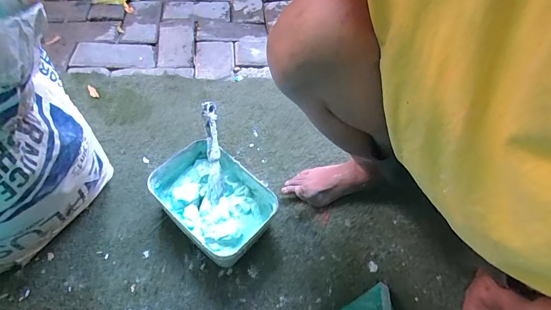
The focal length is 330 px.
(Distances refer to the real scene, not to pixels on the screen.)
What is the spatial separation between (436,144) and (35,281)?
0.599 metres

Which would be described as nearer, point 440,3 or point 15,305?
point 440,3

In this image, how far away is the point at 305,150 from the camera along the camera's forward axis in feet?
2.309

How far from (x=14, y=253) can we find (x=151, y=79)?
0.469 m

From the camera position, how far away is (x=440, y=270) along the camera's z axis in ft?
1.885

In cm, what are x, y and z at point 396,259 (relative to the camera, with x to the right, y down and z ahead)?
(20.7, 17.9, 58.2)

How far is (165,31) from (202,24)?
107mm

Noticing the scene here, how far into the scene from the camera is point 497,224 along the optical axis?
252 mm

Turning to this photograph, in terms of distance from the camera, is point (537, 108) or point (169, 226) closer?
point (537, 108)

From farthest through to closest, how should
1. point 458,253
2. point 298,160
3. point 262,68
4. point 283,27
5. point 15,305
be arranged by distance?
1. point 262,68
2. point 298,160
3. point 458,253
4. point 15,305
5. point 283,27

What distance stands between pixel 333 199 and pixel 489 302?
10.63 inches

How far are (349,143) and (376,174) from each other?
227 millimetres

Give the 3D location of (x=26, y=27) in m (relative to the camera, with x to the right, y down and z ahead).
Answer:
(-0.216, -0.110, 0.278)

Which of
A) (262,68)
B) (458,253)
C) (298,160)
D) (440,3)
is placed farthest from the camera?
(262,68)

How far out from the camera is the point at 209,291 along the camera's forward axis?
532 mm

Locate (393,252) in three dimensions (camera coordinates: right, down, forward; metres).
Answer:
(0.205, 0.169, 0.590)

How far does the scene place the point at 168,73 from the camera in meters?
0.817

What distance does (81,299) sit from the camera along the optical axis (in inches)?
20.05

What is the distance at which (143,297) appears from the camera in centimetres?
51.8

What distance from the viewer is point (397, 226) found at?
0.615m

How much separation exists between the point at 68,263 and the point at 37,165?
0.800 ft

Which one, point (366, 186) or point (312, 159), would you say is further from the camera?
point (312, 159)

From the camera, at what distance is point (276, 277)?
0.553m
